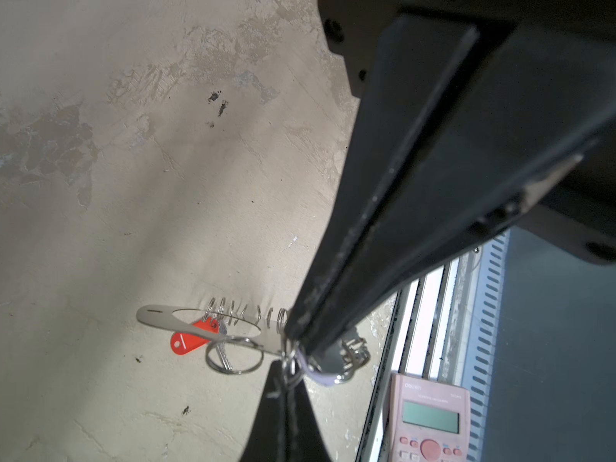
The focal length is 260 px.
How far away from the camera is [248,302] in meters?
0.281

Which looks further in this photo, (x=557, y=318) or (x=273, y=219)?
(x=557, y=318)

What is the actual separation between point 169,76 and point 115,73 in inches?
2.42

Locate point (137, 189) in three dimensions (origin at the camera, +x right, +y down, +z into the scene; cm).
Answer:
(-19.1, -4.4, 27.2)

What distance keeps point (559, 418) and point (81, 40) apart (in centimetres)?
72.9

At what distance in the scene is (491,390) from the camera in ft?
1.103

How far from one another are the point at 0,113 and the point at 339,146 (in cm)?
39.0

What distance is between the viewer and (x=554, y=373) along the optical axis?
364 mm

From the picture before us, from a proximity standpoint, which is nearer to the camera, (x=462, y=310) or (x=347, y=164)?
(x=347, y=164)

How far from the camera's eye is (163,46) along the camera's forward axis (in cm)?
31.4

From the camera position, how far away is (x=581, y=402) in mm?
365

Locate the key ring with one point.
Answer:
(164,318)

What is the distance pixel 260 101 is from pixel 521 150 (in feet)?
1.101

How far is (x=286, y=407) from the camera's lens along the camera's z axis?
0.072 metres

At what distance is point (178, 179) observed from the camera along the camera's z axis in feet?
0.938

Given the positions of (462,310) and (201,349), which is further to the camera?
(462,310)

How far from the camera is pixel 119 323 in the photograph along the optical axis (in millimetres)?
244

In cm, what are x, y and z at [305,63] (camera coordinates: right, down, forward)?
(-0.5, -22.5, 36.5)
